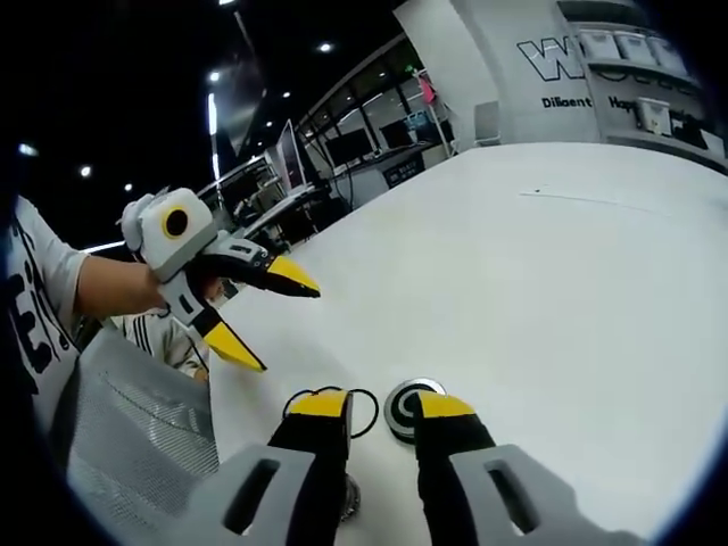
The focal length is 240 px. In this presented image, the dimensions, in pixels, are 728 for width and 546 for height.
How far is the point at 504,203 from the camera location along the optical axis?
1.164 ft

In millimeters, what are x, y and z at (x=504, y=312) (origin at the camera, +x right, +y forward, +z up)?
(111, 185, -27)

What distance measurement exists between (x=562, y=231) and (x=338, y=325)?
0.300 meters

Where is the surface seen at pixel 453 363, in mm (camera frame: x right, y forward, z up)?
(59, 169, -63)

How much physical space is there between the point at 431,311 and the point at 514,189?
1.095ft

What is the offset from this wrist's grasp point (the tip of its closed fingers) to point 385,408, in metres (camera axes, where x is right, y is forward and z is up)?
(0.003, 0.016, -0.022)

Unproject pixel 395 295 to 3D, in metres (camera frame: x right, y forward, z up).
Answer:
(0.023, 0.274, -0.017)

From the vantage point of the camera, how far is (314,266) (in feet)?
1.492

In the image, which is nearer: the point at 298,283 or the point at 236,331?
the point at 298,283

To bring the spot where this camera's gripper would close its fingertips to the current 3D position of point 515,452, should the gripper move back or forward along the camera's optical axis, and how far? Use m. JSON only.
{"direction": "back", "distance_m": 0.078}

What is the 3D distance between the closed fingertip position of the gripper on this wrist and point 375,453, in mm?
54

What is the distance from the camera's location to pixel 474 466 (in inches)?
1.81

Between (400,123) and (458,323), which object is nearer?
(458,323)

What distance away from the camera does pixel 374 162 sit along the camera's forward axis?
210.8cm

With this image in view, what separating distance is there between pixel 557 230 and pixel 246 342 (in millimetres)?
462

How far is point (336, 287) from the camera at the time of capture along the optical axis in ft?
1.147

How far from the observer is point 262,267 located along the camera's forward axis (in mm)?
187

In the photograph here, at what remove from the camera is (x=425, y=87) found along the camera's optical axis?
71.95 inches

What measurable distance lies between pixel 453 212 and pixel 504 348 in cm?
30.2

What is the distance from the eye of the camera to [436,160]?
7.212 ft

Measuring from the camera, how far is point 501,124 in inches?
63.91

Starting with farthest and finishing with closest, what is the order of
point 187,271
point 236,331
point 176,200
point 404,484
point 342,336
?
1. point 236,331
2. point 342,336
3. point 187,271
4. point 176,200
5. point 404,484

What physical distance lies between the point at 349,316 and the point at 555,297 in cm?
21.7

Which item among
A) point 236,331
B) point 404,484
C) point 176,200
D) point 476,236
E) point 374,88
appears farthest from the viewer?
point 374,88

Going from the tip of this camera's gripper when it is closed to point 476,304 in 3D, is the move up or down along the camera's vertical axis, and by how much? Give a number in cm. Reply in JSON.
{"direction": "up", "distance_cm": 4.0}

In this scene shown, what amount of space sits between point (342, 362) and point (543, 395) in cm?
17.3

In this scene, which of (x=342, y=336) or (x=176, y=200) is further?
(x=342, y=336)
